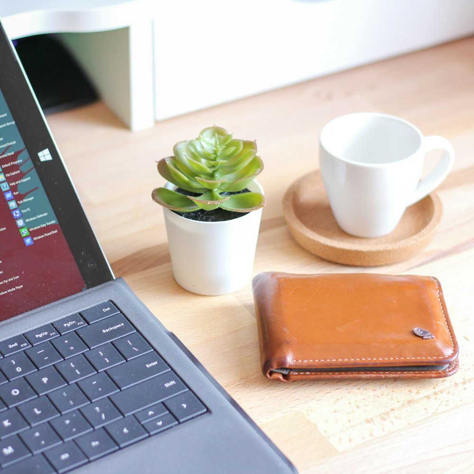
open gripper how much for the white ceramic mug @ (377, 170) in mm? About 82 mm
Planning a pinch grasp on the white plant pot @ (212, 250): how wide is it in mm? About 71 mm
Length of the black keyboard key @ (148, 392) in mm? About 36 mm
Tell me how far into the scene the white ceramic mug @ (377, 170) sits, measured from the camera. (Unit: mm) About 592 mm
How long is the cork coaster @ (345, 245), measured along its longest visible side in mm? About 97 mm
